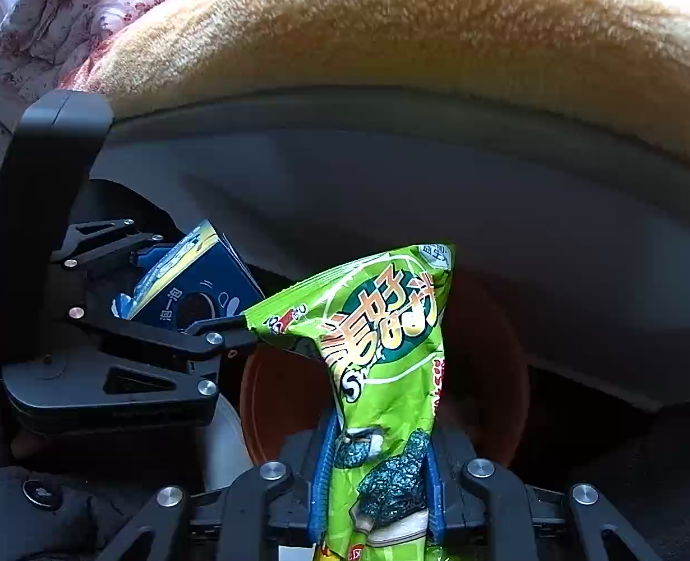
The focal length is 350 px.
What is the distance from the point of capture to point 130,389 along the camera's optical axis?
99 millimetres

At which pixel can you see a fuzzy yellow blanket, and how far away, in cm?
(460,38), 8.3 cm

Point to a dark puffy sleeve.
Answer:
[0, 537]

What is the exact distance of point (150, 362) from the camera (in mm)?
119

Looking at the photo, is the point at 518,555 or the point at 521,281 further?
the point at 521,281

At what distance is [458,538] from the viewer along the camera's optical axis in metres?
0.06

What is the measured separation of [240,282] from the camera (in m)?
0.16

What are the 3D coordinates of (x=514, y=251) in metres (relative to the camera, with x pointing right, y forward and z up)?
(0.114, 0.214, 0.022)

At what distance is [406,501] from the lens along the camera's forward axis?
0.244ft

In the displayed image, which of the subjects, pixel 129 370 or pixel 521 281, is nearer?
pixel 129 370

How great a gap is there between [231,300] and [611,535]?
166mm

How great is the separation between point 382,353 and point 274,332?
0.03m

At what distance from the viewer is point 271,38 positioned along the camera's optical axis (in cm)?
10.9

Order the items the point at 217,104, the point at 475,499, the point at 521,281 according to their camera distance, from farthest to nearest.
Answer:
the point at 521,281
the point at 217,104
the point at 475,499

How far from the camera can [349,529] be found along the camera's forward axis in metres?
0.07

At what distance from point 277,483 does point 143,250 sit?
0.506 ft

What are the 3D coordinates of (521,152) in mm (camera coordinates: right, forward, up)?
(74, 128, 57)

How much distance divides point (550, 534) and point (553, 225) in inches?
6.49

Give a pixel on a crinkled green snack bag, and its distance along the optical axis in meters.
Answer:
(391,358), 0.096 meters

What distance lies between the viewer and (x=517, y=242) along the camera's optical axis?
0.20m
